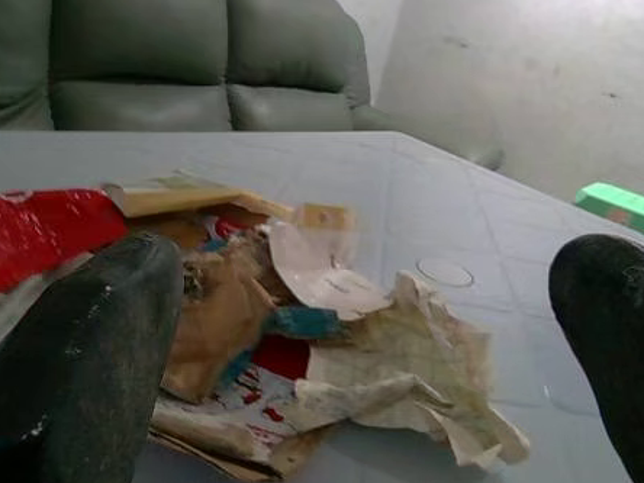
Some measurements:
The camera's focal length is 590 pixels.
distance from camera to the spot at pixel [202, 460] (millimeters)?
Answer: 234
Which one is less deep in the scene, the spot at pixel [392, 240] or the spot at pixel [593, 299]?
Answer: spot at pixel [593, 299]
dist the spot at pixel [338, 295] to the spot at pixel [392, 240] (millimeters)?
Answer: 215
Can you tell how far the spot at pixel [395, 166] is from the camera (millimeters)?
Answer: 774
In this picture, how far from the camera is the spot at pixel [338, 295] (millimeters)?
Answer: 314
